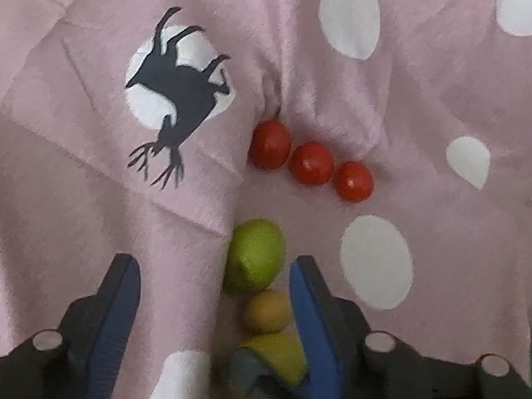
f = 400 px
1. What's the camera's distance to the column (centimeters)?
Approximately 18.9 centimeters.
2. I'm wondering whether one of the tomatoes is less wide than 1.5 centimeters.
no
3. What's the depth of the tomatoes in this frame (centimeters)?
The tomatoes sit about 25.1 centimeters away.
